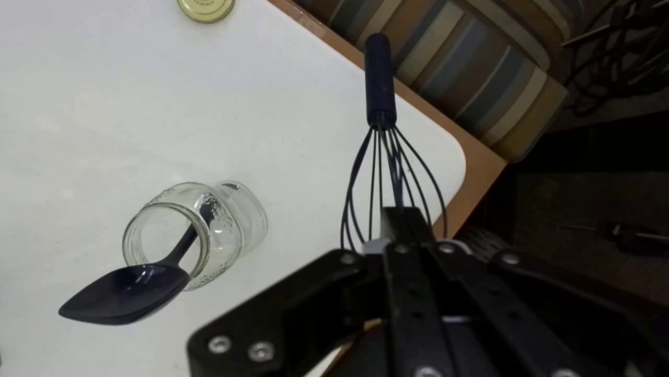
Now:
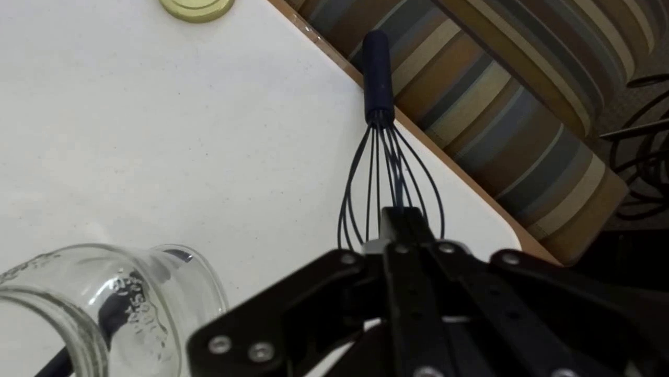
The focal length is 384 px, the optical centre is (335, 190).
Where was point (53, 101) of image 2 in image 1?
[130, 97]
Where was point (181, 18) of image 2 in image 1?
[199, 21]
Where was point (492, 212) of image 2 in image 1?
[441, 129]
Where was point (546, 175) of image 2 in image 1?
[494, 92]
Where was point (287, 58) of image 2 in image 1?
[279, 37]
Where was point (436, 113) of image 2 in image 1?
[403, 55]
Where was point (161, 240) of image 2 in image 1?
[218, 179]
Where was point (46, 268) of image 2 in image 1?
[170, 195]
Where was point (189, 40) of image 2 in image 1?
[208, 36]
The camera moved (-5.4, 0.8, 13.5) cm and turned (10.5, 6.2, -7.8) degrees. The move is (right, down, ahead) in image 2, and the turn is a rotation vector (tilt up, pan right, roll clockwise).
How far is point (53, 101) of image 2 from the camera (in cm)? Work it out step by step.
Same point in image 1: (130, 97)
Lens distortion: small
Without the rotation = (130, 97) rotated by (-10.5, -6.2, 7.8) degrees = (92, 135)
Shift in x = 92 - 53 = 39 px
Pixels from centre = 92 - 335 = -243 px
Depth = (focal length × move right - pixels from centre × move ahead) / shift = (384 × (-5.4) - (-243) × 13.5) / 39 = (-2073.6 - (-3280.5)) / 39 = 1206.9 / 39 = 30.9 cm
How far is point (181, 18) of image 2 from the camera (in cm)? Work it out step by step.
Same point in image 1: (199, 21)
Lens distortion: small
Without the rotation = (199, 21) rotated by (-10.5, -6.2, 7.8) degrees = (180, 76)
Shift in y = 76 - 18 = 58 px
Pixels from centre = 76 - 190 = -114 px
Depth = (focal length × move down - pixels from centre × move ahead) / shift = (384 × 0.8 - (-114) × 13.5) / 58 = (307.2 - (-1539)) / 58 = 1846.2 / 58 = 31.8 cm
